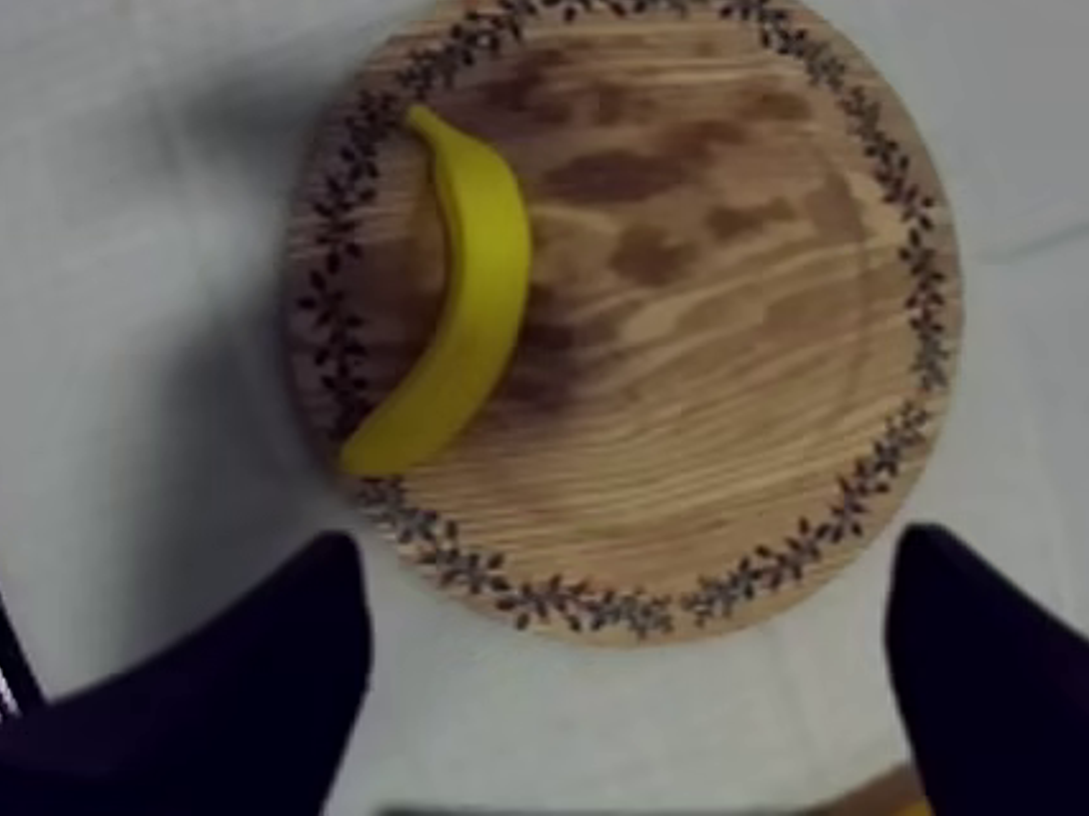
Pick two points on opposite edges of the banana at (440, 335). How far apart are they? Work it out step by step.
Real size ≈ 12.7 cm
Edges: (415, 466), (479, 143)
Size in pixels = √((479 − 415)² + (466 − 143)²) = 329 px
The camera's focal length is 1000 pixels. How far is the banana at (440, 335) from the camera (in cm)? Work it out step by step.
Distance = focal length × real size / size in pixels = 1000 × 12.7 / 329 = 38.6 cm
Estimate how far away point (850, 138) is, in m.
0.447
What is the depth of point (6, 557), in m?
0.338
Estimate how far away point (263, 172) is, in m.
0.374
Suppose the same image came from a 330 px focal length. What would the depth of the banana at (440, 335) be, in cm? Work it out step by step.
Distance = focal length × real size / size in pixels = 330 × 12.7 / 329 = 12.7 cm
